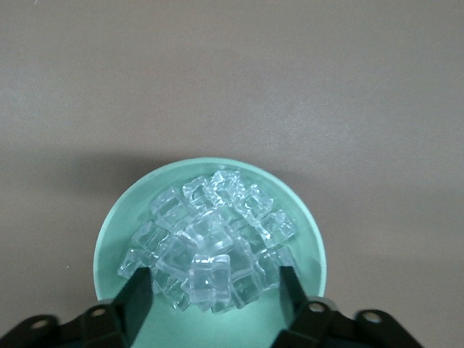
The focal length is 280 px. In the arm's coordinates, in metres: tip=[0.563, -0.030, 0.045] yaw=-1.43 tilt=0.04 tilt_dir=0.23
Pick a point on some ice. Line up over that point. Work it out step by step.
Ice: at (217, 225)
Where the gripper would land: (216, 264)
Error right in the picture ≈ 0.001 m
Error up in the picture ≈ 0.024 m
Picture right, in the arm's axes = (cos(yaw), sin(yaw)) = (cos(-1.43), sin(-1.43)) = (0.140, -0.990)
Picture up, in the arm's axes = (-sin(yaw), cos(yaw)) = (0.990, 0.140)
Move = error right × picture right + error up × picture up = 0.001 × (0.140, -0.990) + 0.024 × (0.990, 0.140) = (0.024, 0.002) m
New position = tip + move = (0.563, -0.030) + (0.024, 0.002) = (0.587, -0.028) m
Length of the move = √(0.024² + 0.002²) = 0.024 m
Already lined up (within 0.02 m)? 0.024 ≥ 0.02, so no
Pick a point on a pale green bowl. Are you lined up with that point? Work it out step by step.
Pale green bowl: at (304, 217)
Where the gripper would land: (216, 264)
Error right in the picture ≈ 0.051 m
Error up in the picture ≈ 0.035 m
Picture right, in the arm's axes = (cos(yaw), sin(yaw)) = (cos(-1.43), sin(-1.43)) = (0.140, -0.990)
Picture up, in the arm's axes = (-sin(yaw), cos(yaw)) = (0.990, 0.140)
Move = error right × picture right + error up × picture up = 0.051 × (0.140, -0.990) + 0.035 × (0.990, 0.140) = (0.042, -0.046) m
New position = tip + move = (0.563, -0.030) + (0.042, -0.046) = (0.605, -0.076) m
Length of the move = √(0.042² + (-0.046)²) = 0.062 m
Lined up (within 0.02 m)? 0.062 ≥ 0.02, so no
